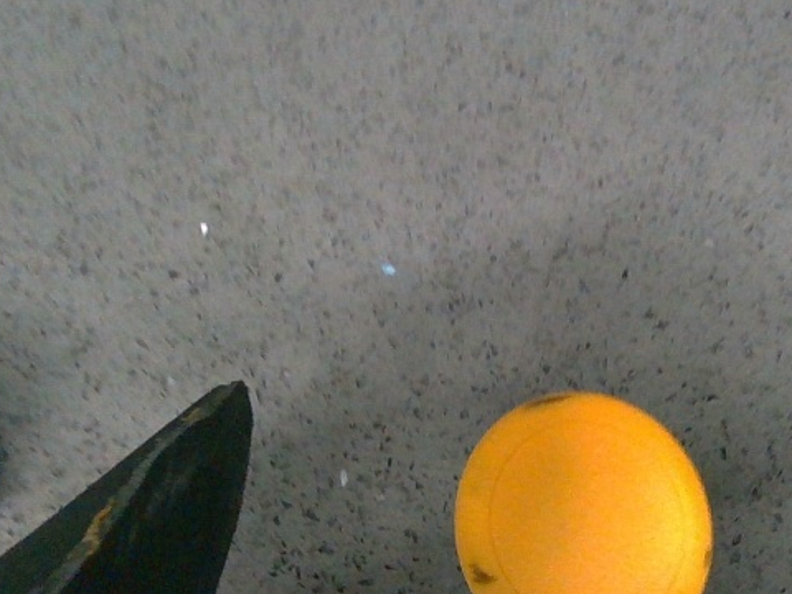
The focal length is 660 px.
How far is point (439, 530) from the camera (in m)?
0.165
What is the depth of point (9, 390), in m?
0.178
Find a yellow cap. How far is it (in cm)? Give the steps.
Position in the image: (584, 520)
Opposite edges: (456, 518), (710, 518)
Size in the image = 710 - 456 = 254 px
True size ≈ 3.4 cm
Distance from the camera = focal length × true size / size in the image = 660 × 3.4 / 254 = 8.8 cm
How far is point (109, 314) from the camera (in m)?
0.188
